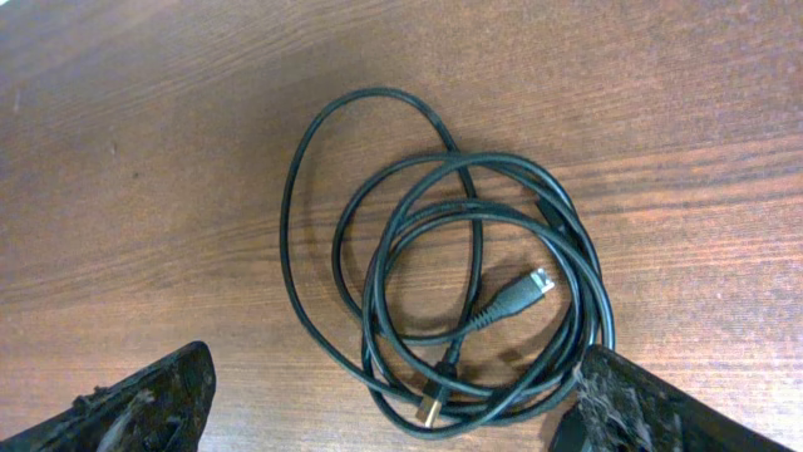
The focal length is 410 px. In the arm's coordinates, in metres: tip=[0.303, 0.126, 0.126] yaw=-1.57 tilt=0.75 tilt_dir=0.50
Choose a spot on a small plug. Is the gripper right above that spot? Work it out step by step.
Small plug: at (436, 391)
Going straight down, the gripper lands at: (503, 339)
Offset right in the picture ≈ -0.032 m
Offset up in the picture ≈ -0.026 m
Picture right, in the arm's axes = (cos(yaw), sin(yaw)) = (cos(-1.57), sin(-1.57)) = (0.001, -1.000)
Picture up, in the arm's axes = (-sin(yaw), cos(yaw)) = (1.000, 0.001)
Move = offset right × picture right + offset up × picture up = -0.032 × (0.001, -1.000) + (-0.026) × (1.000, 0.001) = (-0.026, 0.032) m
New position = tip + move = (0.303, 0.126) + (-0.026, 0.032) = (0.277, 0.158) m
Distance to move = √((-0.026)² + 0.032²) = 0.041 m
Lined up (within 0.02 m)? 0.041 ≥ 0.02, so no
